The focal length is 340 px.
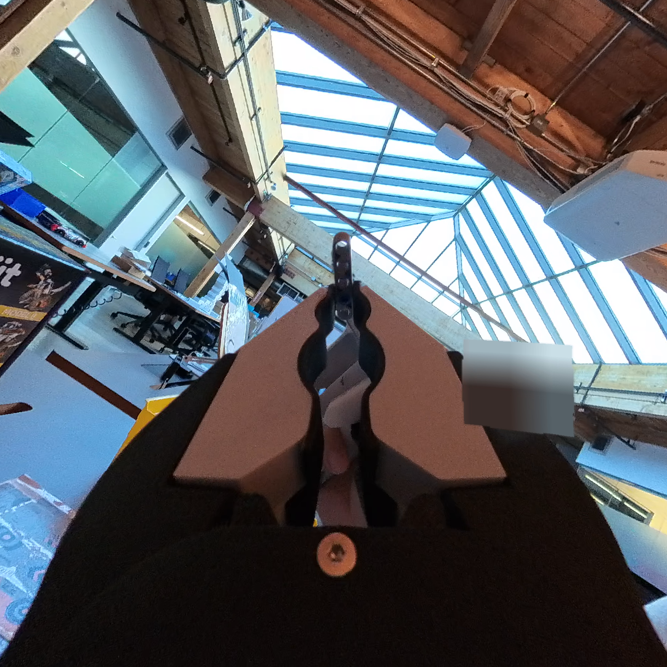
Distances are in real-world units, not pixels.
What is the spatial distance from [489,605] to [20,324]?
33.3 centimetres

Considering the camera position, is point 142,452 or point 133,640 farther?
point 142,452

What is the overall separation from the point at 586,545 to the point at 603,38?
2.96 meters

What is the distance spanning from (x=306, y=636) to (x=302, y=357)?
0.06m

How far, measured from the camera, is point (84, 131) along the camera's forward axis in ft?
14.27

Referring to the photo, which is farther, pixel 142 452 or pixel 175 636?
pixel 142 452

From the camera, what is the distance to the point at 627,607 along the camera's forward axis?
4.8 cm

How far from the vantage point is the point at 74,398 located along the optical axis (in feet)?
1.93

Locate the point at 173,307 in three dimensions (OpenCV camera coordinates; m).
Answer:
(-2.166, -0.389, 4.714)

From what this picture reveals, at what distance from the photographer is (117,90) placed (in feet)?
14.08

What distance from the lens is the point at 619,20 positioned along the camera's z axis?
1734 millimetres

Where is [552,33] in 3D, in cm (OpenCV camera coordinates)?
(137.1, -188.7, 197.1)

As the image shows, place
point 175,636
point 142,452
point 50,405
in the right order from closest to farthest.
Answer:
point 175,636
point 142,452
point 50,405

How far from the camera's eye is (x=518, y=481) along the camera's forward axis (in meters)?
0.06

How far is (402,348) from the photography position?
96mm

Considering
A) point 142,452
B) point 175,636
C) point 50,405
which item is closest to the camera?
point 175,636

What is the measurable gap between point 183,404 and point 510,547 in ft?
0.23

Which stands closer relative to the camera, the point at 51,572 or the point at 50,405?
the point at 51,572

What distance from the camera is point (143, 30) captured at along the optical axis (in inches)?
143.77

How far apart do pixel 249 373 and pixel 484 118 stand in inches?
112.38

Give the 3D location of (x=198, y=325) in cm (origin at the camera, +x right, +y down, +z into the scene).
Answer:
(-186.5, -13.9, 481.1)

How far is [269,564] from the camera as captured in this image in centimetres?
5.1
